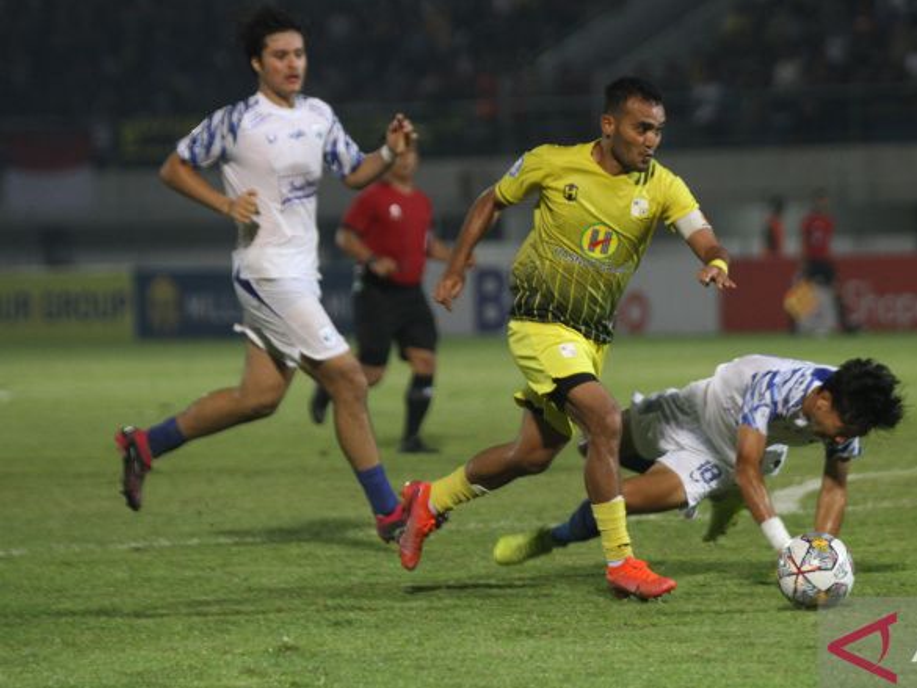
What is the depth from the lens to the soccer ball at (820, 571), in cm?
1375.8
